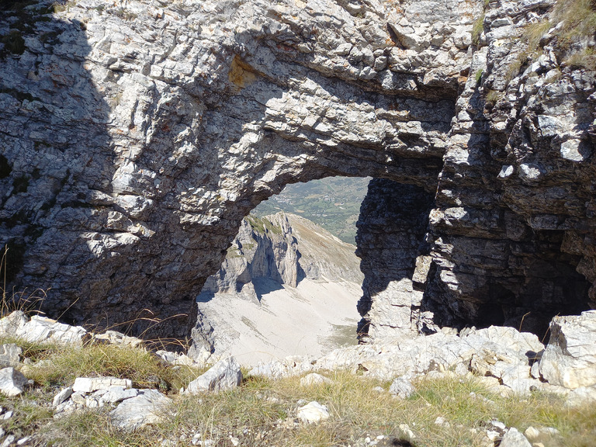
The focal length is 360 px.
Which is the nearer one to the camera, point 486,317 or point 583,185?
point 583,185

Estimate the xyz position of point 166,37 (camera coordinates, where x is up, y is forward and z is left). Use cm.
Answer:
(644, 1232, 456)

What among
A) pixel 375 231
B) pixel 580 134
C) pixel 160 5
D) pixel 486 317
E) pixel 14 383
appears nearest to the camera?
pixel 14 383

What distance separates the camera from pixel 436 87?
46.0ft

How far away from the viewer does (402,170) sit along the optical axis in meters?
17.7

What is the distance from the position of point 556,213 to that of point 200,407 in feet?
37.9

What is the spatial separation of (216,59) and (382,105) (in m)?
7.05

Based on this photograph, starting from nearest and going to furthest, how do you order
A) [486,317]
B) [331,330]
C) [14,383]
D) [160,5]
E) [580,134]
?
[14,383]
[580,134]
[160,5]
[486,317]
[331,330]

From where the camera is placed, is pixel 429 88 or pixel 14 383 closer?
pixel 14 383

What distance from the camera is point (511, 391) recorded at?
6066 mm

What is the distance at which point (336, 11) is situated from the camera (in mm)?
13133

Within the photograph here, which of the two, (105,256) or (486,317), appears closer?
(105,256)

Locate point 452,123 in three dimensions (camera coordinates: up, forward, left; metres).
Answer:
(3.71, 13.22, -5.73)

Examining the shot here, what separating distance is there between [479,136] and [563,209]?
366cm

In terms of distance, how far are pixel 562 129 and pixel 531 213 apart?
3.40 m

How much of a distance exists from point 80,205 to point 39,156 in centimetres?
194

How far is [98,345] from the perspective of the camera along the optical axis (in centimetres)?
646

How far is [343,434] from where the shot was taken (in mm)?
4508

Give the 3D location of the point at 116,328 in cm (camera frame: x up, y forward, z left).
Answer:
(-416, 1405, 720)

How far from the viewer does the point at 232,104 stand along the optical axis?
14438 millimetres

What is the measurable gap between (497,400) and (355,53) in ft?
40.2

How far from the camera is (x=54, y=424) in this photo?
411cm

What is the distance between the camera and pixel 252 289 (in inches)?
3095
